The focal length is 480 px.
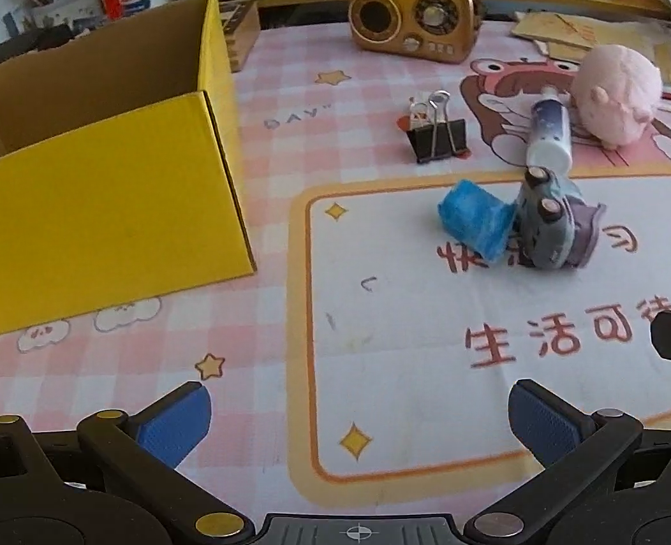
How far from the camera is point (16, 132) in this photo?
362 millimetres

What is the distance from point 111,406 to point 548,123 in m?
0.34

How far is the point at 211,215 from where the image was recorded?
0.782 ft

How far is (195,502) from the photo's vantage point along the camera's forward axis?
0.07 m

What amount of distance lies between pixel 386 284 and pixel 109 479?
0.665 feet

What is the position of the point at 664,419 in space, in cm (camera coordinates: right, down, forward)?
(16.3, 7.4, 18.8)

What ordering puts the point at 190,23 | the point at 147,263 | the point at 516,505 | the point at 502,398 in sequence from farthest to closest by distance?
the point at 190,23
the point at 147,263
the point at 502,398
the point at 516,505

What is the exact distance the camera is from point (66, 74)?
341 mm

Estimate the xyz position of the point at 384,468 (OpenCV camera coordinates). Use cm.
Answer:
(2.0, 8.6, 19.5)

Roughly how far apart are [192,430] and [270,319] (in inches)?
5.15

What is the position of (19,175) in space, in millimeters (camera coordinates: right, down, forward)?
(-152, -46, 189)

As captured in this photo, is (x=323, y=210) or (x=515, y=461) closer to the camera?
(x=515, y=461)

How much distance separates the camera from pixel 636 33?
20.19 inches

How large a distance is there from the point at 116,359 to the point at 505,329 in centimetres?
21.1

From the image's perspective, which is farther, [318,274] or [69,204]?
[318,274]

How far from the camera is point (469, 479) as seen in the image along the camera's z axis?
0.19m

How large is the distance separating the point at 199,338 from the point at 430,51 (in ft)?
1.23

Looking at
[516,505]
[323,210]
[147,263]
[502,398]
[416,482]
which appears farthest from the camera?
[323,210]

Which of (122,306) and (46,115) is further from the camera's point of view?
(46,115)

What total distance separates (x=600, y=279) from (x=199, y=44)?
0.35 m

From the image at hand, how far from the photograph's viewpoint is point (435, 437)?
202 mm

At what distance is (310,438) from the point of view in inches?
8.16

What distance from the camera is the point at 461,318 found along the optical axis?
0.24 metres
